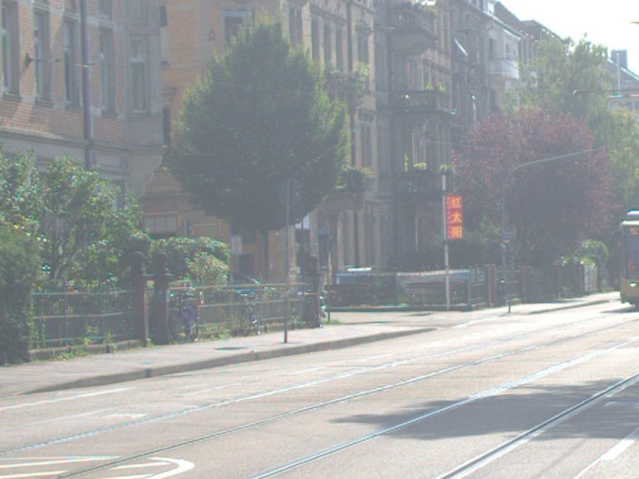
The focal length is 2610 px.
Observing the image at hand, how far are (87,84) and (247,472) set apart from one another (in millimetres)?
48920

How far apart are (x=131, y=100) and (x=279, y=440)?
4942 cm

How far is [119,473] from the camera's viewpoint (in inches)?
761

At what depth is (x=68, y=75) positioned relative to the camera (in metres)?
66.5

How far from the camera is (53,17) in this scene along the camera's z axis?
64.8 meters

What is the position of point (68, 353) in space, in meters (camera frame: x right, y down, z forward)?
(-4.30, 1.94, 44.74)

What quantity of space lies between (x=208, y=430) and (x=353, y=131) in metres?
53.1

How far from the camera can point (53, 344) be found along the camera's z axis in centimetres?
4450

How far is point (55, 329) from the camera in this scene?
1750 inches

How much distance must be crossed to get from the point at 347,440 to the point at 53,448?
2.50 m

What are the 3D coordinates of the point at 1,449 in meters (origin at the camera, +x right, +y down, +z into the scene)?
(-2.73, 1.79, 22.44)

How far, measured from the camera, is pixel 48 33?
6417 centimetres

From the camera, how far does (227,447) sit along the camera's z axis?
21.6 metres

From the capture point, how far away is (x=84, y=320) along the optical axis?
4678 centimetres

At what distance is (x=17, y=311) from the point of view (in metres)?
42.7

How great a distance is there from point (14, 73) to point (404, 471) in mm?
40959

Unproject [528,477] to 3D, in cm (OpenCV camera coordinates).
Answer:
(142, 160, 1760)
